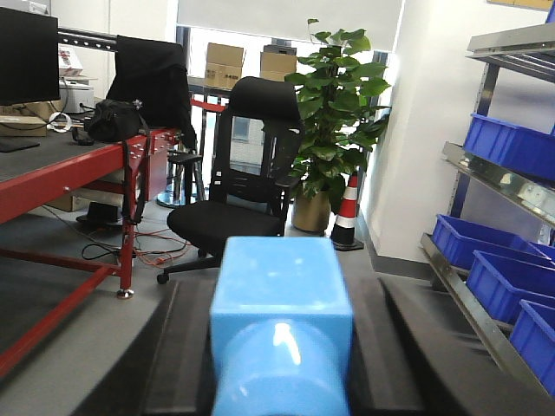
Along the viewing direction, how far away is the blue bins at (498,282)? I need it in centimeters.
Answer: 162.0 centimeters
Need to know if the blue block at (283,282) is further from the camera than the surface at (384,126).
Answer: No
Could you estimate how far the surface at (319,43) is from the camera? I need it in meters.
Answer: 3.287 meters
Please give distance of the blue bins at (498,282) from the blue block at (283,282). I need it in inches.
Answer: 69.4 inches
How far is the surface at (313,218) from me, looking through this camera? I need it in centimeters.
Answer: 298.1 centimeters
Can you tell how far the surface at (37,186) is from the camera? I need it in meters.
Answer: 1.286 meters
